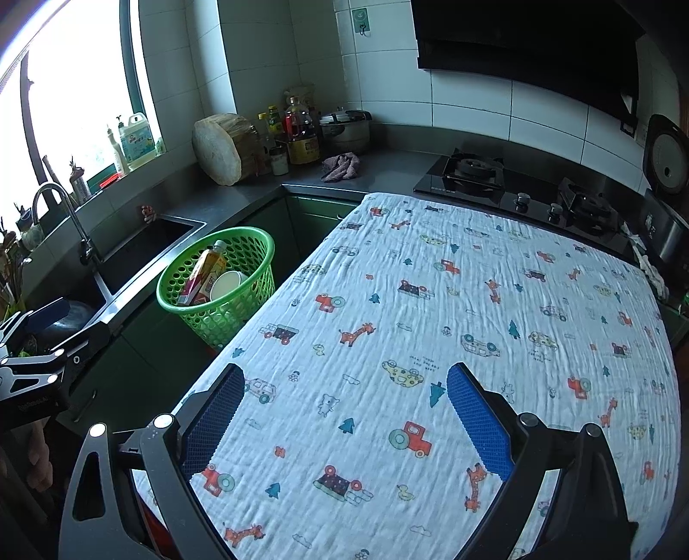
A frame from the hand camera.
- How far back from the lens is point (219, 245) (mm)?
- Around 564 mm
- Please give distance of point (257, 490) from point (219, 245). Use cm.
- Around 51.6 cm
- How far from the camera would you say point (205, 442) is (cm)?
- Around 7.2 cm
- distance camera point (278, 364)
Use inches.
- Around 12.7 in
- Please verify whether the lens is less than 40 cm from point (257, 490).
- Yep
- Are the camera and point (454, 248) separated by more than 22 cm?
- Yep
